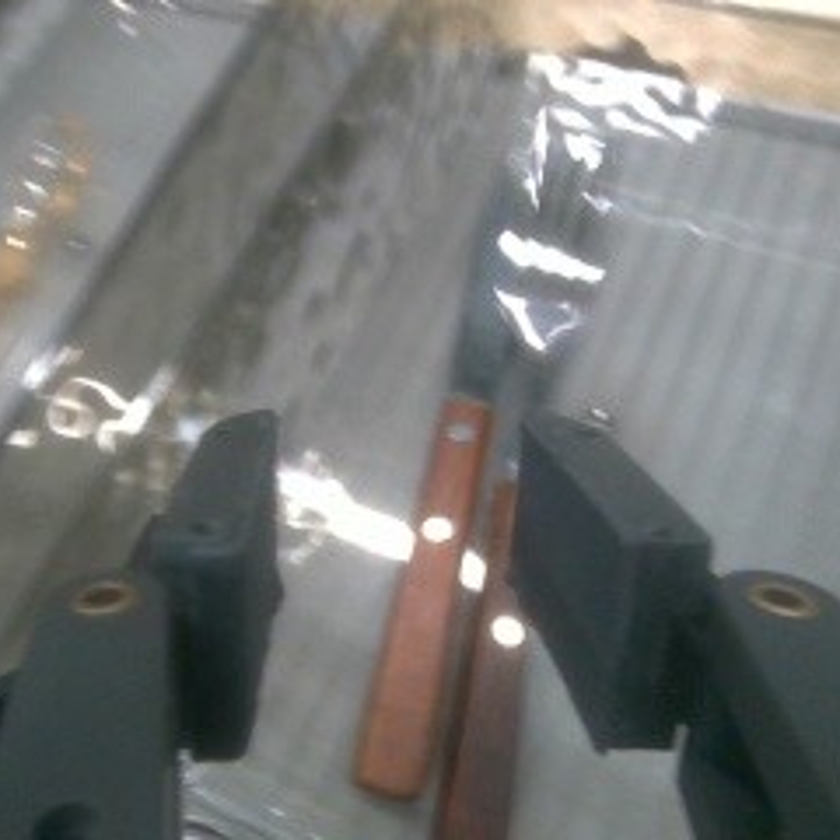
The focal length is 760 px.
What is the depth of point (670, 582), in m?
0.071
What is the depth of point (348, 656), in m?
0.192
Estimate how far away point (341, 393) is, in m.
0.220
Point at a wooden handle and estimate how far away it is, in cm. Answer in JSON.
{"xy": [397, 736], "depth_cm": 17.2}
